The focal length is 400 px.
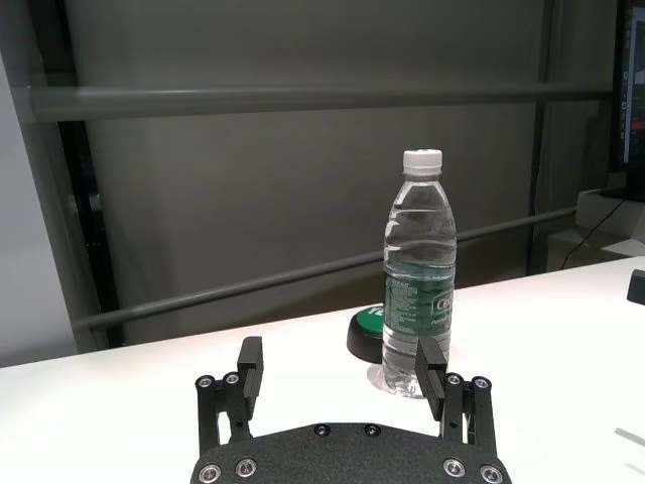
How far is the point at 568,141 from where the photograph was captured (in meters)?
1.35

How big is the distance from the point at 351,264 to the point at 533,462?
571 millimetres

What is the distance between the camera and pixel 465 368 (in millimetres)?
411

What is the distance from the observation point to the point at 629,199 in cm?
101.6

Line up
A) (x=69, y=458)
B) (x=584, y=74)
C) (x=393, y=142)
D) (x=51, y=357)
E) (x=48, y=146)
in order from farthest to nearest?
(x=584, y=74) → (x=393, y=142) → (x=48, y=146) → (x=51, y=357) → (x=69, y=458)

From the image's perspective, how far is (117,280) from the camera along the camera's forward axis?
2.721 feet

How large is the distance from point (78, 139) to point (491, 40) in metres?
1.09

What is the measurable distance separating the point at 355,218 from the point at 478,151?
1.491 ft

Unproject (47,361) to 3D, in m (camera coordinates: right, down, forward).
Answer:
(-0.316, 0.140, 0.455)

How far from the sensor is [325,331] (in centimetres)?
49.8

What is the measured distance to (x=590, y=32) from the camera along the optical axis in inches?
50.42

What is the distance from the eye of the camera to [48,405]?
0.38 m

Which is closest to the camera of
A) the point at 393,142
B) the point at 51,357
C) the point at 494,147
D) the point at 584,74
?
the point at 51,357

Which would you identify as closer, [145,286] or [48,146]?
[48,146]

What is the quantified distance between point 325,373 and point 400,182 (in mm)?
760

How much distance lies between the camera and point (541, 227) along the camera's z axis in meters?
1.35

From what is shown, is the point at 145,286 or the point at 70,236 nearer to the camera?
the point at 70,236

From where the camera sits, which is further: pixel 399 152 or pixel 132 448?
pixel 399 152

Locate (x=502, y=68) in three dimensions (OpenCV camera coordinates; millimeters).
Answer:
(539, -510, 1154)

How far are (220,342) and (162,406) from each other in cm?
11.7

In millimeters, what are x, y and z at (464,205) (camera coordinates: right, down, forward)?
(440, -110, 1197)

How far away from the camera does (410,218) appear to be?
329 millimetres

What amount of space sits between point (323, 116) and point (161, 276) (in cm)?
52.1
